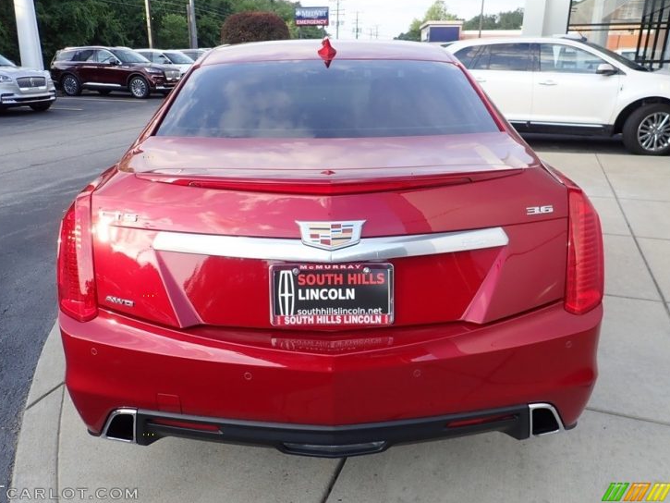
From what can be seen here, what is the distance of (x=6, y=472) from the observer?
2453mm

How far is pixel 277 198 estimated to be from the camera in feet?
5.86

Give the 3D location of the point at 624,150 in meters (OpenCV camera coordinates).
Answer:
(4.65, -1.63, 9.45)

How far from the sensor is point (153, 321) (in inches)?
73.0

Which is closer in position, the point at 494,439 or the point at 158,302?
the point at 158,302

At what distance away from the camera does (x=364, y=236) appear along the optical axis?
1.72m

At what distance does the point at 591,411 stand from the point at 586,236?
1.22 metres

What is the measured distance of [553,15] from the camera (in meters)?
17.1

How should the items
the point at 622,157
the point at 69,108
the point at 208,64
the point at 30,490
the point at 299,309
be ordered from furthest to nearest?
the point at 69,108 → the point at 622,157 → the point at 208,64 → the point at 30,490 → the point at 299,309

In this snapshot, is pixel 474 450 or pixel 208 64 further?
pixel 208 64

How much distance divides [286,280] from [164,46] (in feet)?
170

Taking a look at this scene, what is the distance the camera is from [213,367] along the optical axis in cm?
179

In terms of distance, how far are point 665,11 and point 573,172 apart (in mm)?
13037

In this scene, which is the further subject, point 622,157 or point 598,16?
point 598,16

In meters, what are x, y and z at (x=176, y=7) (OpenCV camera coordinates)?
(-14.94, -22.88, 54.69)

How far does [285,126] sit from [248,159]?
485 mm

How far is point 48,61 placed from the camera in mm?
33069

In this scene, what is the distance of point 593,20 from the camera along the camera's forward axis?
59.0ft

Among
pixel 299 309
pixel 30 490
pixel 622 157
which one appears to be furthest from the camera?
pixel 622 157

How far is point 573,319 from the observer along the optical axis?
6.30 ft

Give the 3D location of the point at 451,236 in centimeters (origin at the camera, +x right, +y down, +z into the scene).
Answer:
(35, -5, 178)

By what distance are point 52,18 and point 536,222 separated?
35.6m

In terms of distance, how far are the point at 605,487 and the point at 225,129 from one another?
6.95ft
